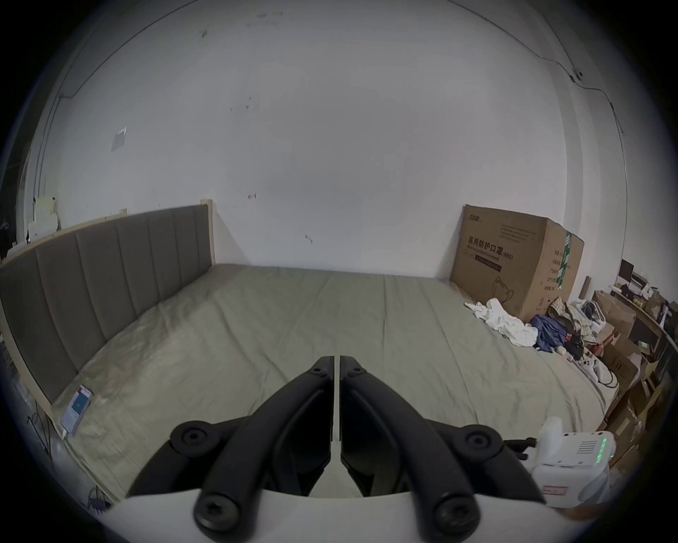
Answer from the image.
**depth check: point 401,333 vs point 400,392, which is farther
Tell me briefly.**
Point 401,333 is farther.

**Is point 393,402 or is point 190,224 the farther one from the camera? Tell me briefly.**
The more distant is point 190,224.

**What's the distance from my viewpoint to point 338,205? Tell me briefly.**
104.8 cm, roughly.

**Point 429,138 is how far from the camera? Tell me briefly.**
Depth: 91.8 cm.

